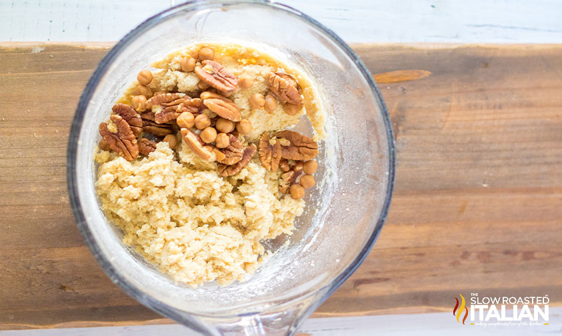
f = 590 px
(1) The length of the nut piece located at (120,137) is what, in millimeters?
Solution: Around 30 millimeters
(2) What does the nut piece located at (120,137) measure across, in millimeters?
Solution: Around 16 millimeters
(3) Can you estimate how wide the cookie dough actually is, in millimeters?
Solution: Around 148 millimeters
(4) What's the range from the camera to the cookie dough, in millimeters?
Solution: Around 364 millimeters
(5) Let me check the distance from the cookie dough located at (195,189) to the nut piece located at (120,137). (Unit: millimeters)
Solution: Around 56 millimeters
